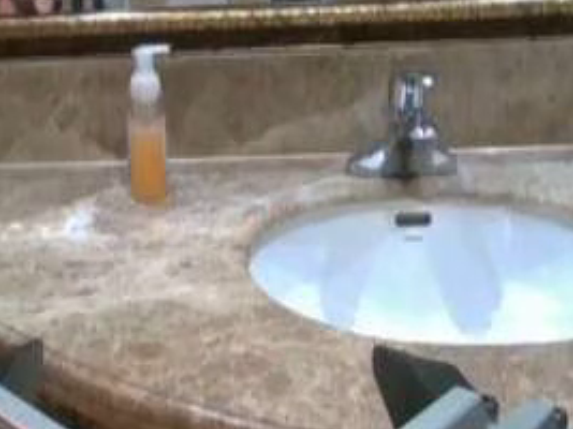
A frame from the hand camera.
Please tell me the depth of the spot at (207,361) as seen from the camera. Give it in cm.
64.9

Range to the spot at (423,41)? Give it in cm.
105.4

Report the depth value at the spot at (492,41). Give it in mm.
1066

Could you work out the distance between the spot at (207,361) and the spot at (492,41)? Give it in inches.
24.8

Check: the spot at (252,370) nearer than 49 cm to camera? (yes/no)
no

